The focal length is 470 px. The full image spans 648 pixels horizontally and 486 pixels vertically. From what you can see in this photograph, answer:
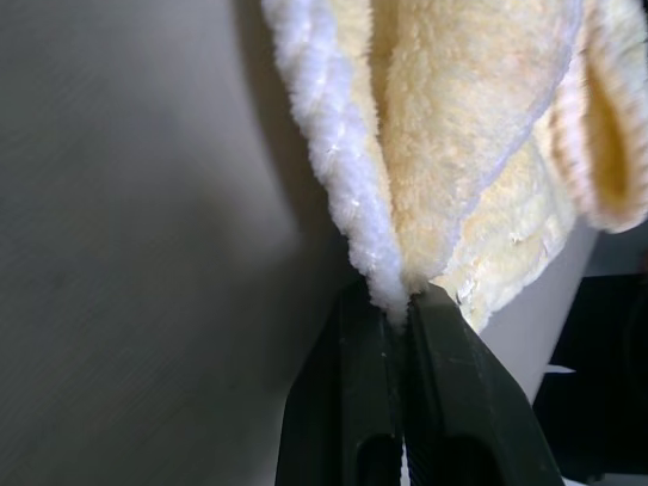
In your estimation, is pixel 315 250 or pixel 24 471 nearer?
pixel 24 471

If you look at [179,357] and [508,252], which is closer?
[179,357]

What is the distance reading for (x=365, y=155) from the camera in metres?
0.071

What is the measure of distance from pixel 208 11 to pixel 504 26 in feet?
0.151

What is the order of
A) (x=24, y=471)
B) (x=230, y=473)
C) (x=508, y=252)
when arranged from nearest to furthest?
(x=24, y=471) < (x=230, y=473) < (x=508, y=252)

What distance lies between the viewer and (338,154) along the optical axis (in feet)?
0.227

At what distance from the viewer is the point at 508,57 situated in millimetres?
76

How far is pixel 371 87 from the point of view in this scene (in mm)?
77

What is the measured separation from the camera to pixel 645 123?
0.153 metres

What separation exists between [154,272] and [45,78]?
28 mm

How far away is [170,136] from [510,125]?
0.178 feet

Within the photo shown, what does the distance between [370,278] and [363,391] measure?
2.0 centimetres

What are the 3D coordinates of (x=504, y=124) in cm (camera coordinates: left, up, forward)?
(-3.0, 2.0, 7.7)

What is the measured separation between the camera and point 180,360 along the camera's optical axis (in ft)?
0.230

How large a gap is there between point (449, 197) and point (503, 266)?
0.158ft

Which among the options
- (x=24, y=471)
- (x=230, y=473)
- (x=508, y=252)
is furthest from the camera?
(x=508, y=252)

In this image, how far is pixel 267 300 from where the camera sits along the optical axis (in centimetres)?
8.0

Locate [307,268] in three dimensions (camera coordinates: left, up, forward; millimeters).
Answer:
(3, -5, 85)

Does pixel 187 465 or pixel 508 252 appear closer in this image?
pixel 187 465

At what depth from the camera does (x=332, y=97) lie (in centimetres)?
6.8

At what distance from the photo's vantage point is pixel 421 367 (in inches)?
2.62

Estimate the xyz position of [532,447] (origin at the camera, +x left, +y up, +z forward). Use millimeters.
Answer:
(-27, -27, 59)
